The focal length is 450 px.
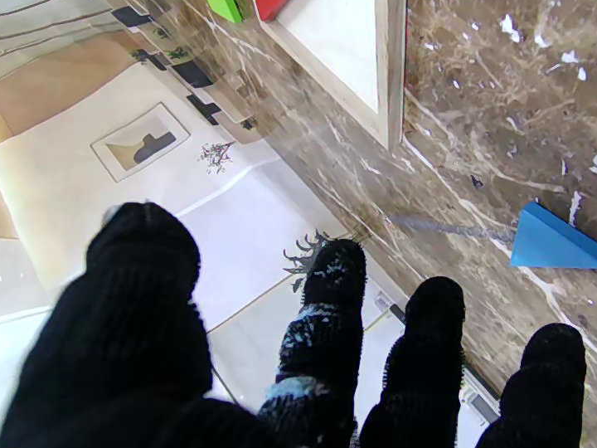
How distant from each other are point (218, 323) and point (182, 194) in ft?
0.611

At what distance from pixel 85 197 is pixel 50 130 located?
150mm

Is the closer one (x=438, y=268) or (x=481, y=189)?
(x=481, y=189)

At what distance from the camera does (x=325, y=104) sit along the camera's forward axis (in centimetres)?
36.8

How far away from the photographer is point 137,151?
0.674 metres

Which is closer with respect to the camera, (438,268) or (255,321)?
(438,268)

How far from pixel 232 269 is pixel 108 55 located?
0.470 metres

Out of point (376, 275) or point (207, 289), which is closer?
point (376, 275)

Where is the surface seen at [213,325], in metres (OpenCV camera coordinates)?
(-0.091, 0.113, 0.525)

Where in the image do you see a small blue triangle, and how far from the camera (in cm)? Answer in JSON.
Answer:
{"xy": [558, 241], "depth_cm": 19.1}

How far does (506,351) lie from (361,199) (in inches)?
7.11

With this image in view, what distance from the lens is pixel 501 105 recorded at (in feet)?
0.612

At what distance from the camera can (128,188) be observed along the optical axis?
64.0 cm

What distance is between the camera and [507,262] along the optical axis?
254 millimetres

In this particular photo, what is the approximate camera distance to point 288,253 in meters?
0.549

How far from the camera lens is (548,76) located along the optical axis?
15.6 centimetres

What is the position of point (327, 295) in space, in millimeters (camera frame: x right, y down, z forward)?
(8, 19, 123)

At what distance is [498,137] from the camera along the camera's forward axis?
20.0 cm
